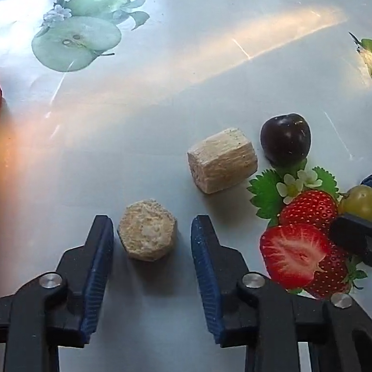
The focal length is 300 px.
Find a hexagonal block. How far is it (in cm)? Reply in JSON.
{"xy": [147, 236], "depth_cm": 11.0}
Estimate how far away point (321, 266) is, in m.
0.123
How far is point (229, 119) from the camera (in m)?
0.162
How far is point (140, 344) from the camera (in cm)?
10.4
